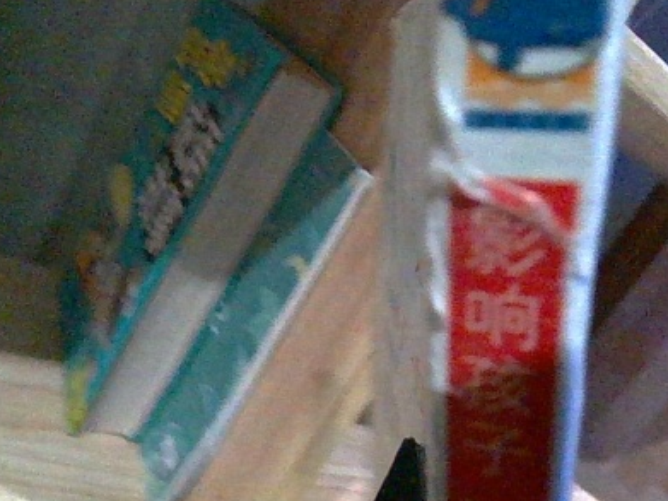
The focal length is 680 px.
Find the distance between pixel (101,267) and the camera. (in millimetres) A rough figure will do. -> Around 462 mm.
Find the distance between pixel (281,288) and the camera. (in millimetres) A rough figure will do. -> Around 350 mm.
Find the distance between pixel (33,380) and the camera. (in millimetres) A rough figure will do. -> Around 437 mm.
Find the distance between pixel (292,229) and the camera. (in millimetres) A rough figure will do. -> Around 359 mm.
